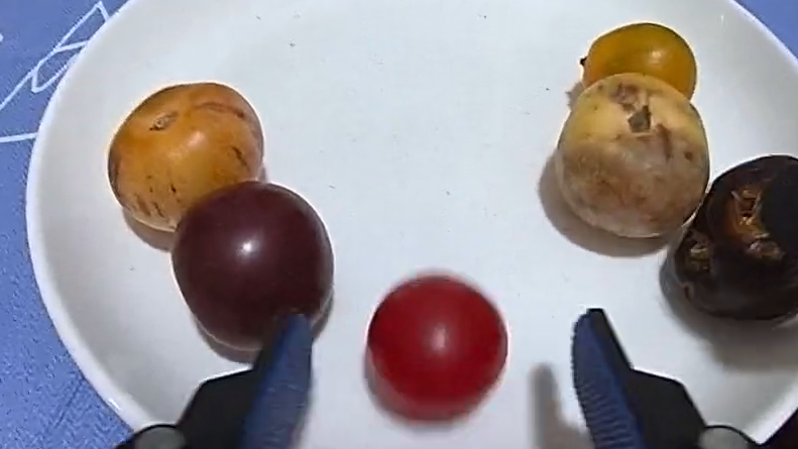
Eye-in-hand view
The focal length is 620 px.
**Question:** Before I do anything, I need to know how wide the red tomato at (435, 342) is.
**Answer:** about 1.1 inches

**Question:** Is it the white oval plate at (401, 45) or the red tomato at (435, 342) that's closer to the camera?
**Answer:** the red tomato

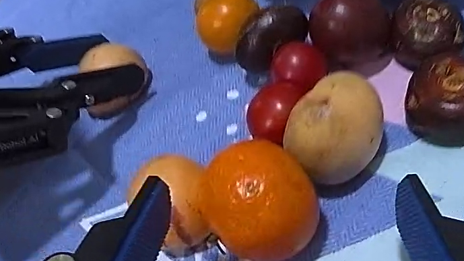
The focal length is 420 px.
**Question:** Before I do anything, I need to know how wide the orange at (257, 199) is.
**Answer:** about 1.4 inches

